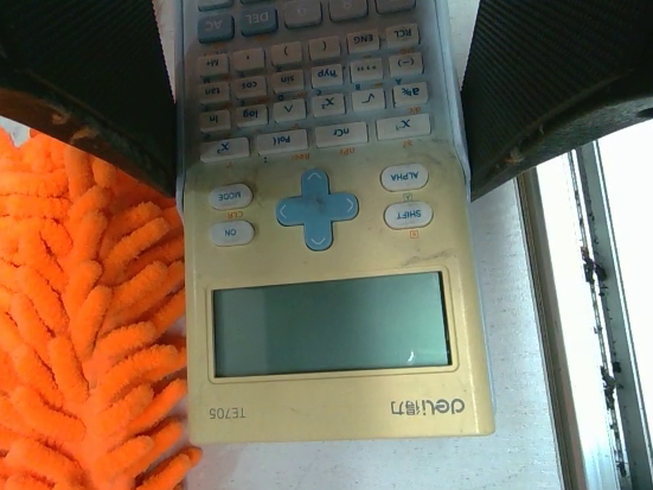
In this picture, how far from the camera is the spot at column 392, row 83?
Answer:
11.3 cm.
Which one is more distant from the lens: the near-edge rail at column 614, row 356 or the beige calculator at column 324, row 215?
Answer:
The near-edge rail, by depth.
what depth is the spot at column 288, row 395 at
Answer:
It's 10.6 cm away.
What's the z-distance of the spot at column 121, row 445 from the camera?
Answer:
Somewhere near 14.2 cm.
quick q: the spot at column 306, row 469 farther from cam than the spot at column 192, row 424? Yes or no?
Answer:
yes
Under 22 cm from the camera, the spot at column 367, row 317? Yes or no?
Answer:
yes
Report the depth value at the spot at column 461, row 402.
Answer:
It's about 10.3 cm away.
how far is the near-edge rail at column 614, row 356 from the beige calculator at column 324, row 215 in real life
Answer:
They're about 9.9 cm apart.
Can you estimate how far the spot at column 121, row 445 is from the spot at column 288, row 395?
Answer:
Estimated: 7.1 cm.
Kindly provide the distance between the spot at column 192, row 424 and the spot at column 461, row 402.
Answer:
approx 6.1 cm
